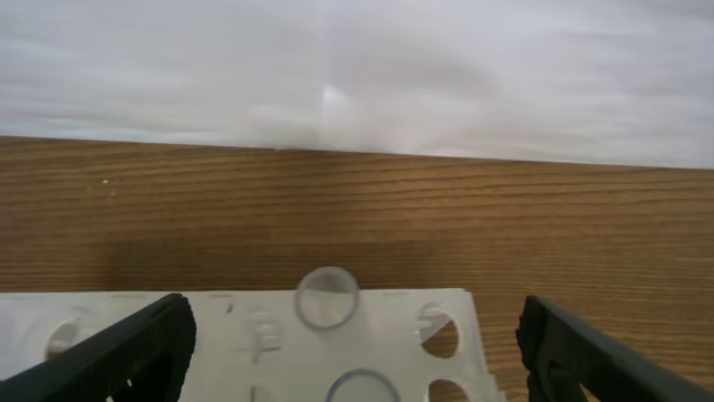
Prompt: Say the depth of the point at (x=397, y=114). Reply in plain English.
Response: Looks like 25.9 cm.

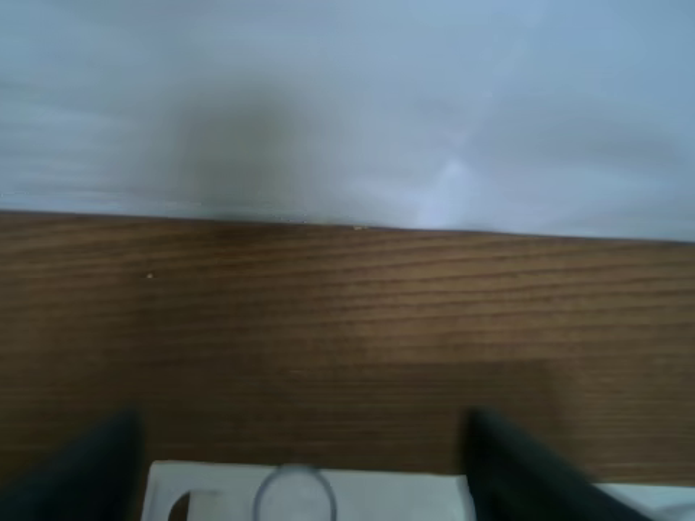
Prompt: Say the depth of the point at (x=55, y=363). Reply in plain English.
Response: Looks like 21.3 cm.

